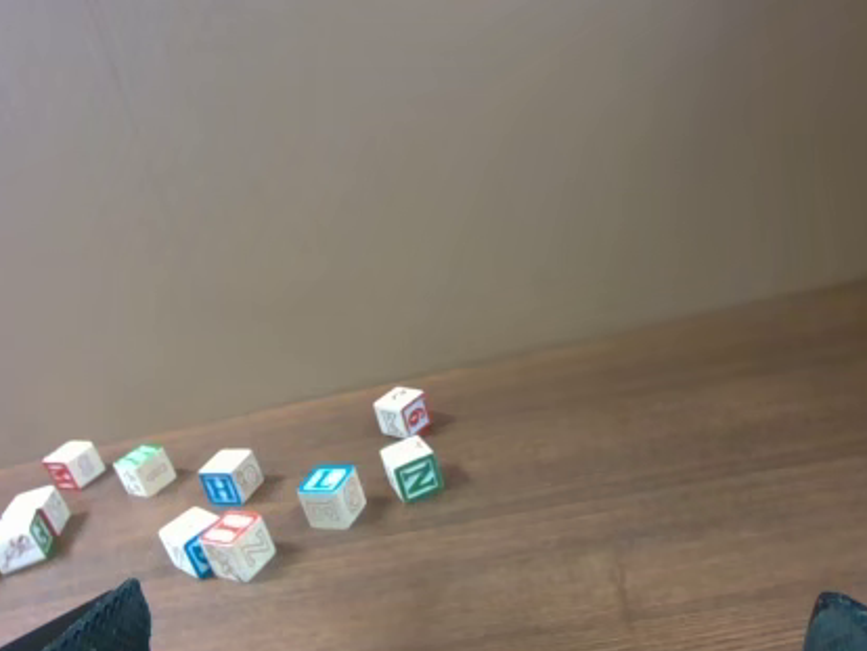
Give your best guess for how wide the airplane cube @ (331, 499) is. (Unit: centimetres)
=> Best guess: 4.0 cm.
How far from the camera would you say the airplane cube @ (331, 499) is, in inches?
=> That's 17.2 in.
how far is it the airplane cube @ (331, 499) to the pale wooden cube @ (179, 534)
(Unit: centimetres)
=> About 9.8 cm apart.
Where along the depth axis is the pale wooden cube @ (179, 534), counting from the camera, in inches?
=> Depth: 16.8 in.
